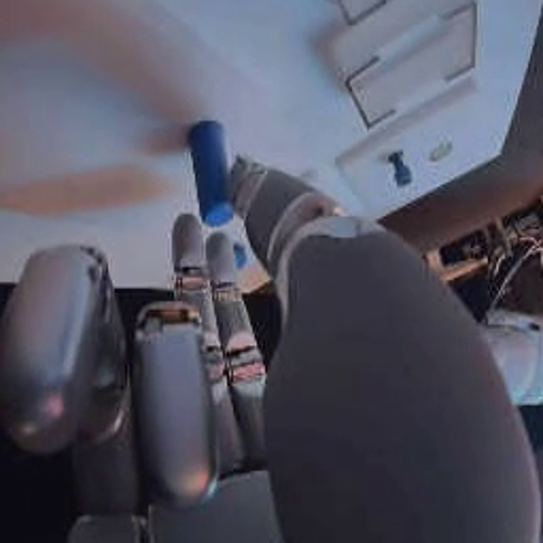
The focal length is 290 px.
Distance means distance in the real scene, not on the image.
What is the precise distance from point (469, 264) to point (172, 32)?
5.559 ft

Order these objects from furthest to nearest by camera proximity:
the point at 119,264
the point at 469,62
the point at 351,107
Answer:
the point at 119,264 > the point at 351,107 > the point at 469,62

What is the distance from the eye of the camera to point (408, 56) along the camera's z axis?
0.366 ft

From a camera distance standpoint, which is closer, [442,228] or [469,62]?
[469,62]

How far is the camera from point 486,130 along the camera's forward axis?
0.683ft

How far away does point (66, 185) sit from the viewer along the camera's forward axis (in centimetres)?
13.3

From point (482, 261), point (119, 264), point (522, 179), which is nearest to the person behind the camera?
point (119, 264)

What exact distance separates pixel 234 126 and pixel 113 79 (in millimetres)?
66

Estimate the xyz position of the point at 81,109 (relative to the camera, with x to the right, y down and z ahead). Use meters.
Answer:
(-0.083, -0.057, 0.102)

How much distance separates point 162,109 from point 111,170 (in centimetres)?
4.3

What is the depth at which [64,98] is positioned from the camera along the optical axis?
0.310ft

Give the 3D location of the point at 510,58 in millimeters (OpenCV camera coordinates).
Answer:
(158, -122, 132)

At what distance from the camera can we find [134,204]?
0.171 meters

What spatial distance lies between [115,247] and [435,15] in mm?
233

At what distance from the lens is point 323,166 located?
20.3 cm

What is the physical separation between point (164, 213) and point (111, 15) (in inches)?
4.79

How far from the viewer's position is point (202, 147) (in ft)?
0.412

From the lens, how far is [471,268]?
1.341m

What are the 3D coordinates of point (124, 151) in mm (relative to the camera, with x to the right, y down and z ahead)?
(-76, -50, 132)

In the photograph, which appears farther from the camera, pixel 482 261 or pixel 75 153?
pixel 482 261

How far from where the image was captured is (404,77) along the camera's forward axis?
0.399 ft

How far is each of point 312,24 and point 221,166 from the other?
65mm

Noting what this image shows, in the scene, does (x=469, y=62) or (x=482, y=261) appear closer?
(x=469, y=62)
